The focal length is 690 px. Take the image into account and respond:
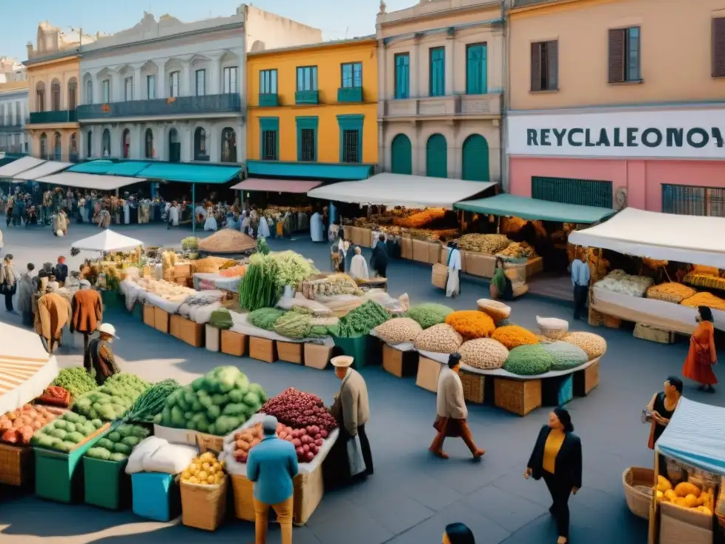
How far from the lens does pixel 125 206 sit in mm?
34713

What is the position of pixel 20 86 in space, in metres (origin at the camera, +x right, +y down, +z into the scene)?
(-29.16, -15.83, 59.12)

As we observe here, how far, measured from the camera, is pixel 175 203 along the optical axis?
1352 inches

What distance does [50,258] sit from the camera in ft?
81.1

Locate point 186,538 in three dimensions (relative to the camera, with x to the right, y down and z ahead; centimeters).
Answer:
(-183, 277, 717)

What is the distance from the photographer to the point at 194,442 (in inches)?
318

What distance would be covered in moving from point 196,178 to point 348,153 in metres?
8.55

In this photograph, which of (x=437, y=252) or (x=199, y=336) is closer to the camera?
(x=199, y=336)

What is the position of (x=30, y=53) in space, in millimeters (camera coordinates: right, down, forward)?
(-23337, -15358, 48796)

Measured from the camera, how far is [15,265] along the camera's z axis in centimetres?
2339

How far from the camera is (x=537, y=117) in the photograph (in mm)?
22620

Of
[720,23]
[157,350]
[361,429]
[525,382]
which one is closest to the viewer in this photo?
[361,429]

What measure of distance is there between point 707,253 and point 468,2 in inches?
581

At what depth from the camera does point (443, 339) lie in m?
11.3

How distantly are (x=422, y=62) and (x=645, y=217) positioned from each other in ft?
40.5

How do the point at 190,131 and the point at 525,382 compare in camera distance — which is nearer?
the point at 525,382

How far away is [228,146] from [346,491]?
2956 cm

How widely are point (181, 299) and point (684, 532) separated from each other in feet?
38.2

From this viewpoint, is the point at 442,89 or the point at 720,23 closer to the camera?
the point at 720,23

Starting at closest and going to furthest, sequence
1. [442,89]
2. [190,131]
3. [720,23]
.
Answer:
1. [720,23]
2. [442,89]
3. [190,131]

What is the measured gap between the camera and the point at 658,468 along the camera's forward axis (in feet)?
22.5

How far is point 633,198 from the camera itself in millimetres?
20222

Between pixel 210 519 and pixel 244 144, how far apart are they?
28.9 meters
